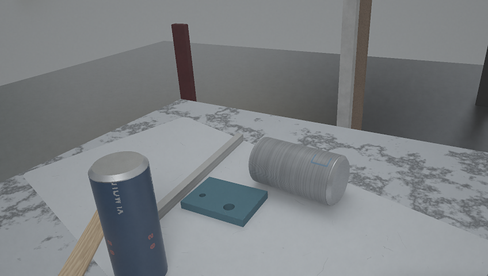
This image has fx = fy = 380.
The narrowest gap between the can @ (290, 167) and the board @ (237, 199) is 0.011 m.
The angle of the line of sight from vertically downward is 65°.
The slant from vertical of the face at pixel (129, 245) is 0°.
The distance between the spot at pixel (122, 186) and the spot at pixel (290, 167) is 0.228 m.
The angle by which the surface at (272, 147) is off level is 21°.
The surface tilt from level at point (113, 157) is 0°.
